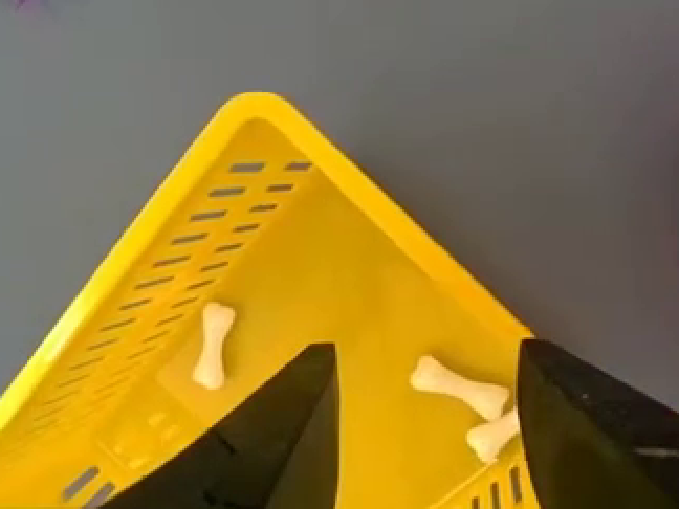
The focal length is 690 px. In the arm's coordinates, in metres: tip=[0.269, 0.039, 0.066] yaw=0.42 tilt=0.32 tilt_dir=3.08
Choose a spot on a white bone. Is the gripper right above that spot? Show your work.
White bone: at (434, 380)
Spot straight below the gripper: (485, 284)
Error right in the image ≈ -0.011 m
Error up in the image ≈ -0.026 m
Image right, in the arm's axes = (cos(yaw), sin(yaw)) = (cos(0.42), sin(0.42)) = (0.913, 0.408)
Image up, in the arm's axes = (-sin(yaw), cos(yaw)) = (-0.408, 0.913)
Move = error right × image right + error up × image up = -0.011 × (0.913, 0.408) + (-0.026) × (-0.408, 0.913) = (0.001, -0.028) m
New position = tip + move = (0.269, 0.039) + (0.001, -0.028) = (0.270, 0.011) m
Distance to move = √(0.001² + (-0.028)²) = 0.028 m
Lined up (within 0.02 m)? 0.028 ≥ 0.02, so no
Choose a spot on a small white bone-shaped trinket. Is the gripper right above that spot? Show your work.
Small white bone-shaped trinket: at (491, 436)
Spot straight below the gripper: (485, 284)
Error right in the image ≈ 0.004 m
Error up in the image ≈ -0.040 m
Image right, in the arm's axes = (cos(yaw), sin(yaw)) = (cos(0.42), sin(0.42)) = (0.913, 0.408)
Image up, in the arm's axes = (-sin(yaw), cos(yaw)) = (-0.408, 0.913)
Move = error right × image right + error up × image up = 0.004 × (0.913, 0.408) + (-0.040) × (-0.408, 0.913) = (0.020, -0.035) m
New position = tip + move = (0.269, 0.039) + (0.020, -0.035) = (0.289, 0.004) m
Distance to move = √(0.020² + (-0.035)²) = 0.040 m
Lined up (within 0.02 m)? 0.040 ≥ 0.02, so no
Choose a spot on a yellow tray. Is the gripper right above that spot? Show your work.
Yellow tray: at (267, 233)
Spot straight below the gripper: (485, 284)
Error right in the image ≈ -0.057 m
Error up in the image ≈ 0.010 m
Image right, in the arm's axes = (cos(yaw), sin(yaw)) = (cos(0.42), sin(0.42)) = (0.913, 0.408)
Image up, in the arm's axes = (-sin(yaw), cos(yaw)) = (-0.408, 0.913)
Move = error right × image right + error up × image up = -0.057 × (0.913, 0.408) + 0.010 × (-0.408, 0.913) = (-0.056, -0.014) m
New position = tip + move = (0.269, 0.039) + (-0.056, -0.014) = (0.213, 0.025) m
Distance to move = √((-0.056)² + (-0.014)²) = 0.058 m
Lined up (within 0.02 m)? 0.058 ≥ 0.02, so no
